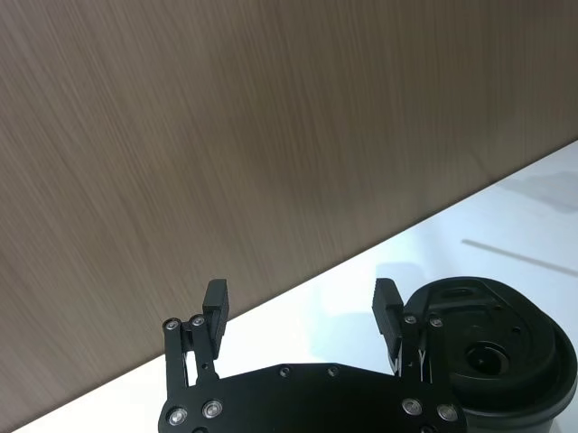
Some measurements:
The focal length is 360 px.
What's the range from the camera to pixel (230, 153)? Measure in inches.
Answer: About 14.1 in
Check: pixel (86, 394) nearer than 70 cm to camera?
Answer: Yes
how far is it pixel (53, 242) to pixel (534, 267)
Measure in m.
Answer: About 0.465 m
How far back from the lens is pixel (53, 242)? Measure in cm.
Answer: About 31.1 cm
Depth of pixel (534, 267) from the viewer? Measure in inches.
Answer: About 14.3 in
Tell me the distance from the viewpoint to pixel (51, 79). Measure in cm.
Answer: About 27.7 cm
